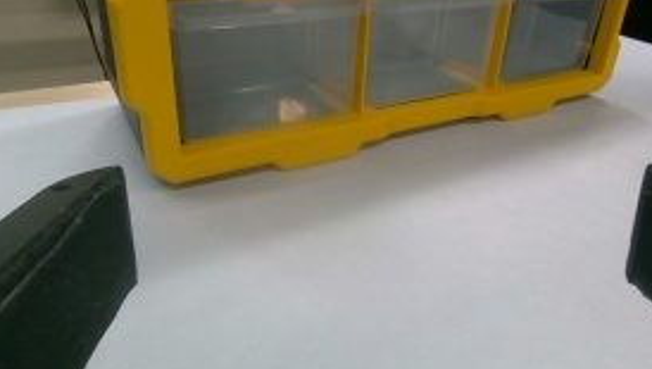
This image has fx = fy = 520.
* **shallower of the spot at column 255, row 277 and the spot at column 336, row 191:** the spot at column 255, row 277
* **the spot at column 641, row 310 distance from lens:** 23.1cm
* **the spot at column 431, row 327 camera depth:** 21.7cm
* **distance from camera to the spot at column 260, row 279:** 23.7cm
* **range to the spot at column 210, row 98:** 28.6cm
* **the spot at column 598, row 117 z-depth:** 41.6cm
